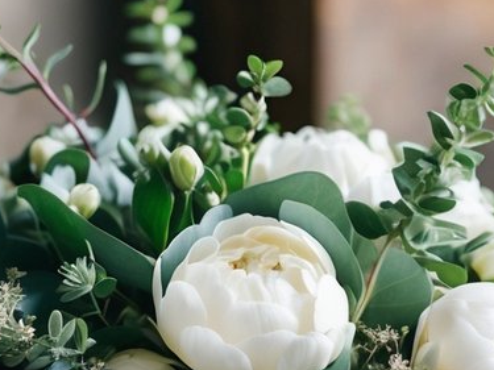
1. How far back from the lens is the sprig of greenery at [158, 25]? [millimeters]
1223 millimeters.
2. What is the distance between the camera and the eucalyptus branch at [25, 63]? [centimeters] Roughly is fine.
109 centimeters.
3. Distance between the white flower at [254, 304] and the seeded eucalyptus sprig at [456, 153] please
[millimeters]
104 millimeters.
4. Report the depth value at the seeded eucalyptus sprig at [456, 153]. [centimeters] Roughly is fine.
103 centimeters.
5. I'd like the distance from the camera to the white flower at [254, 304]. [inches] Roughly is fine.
39 inches.
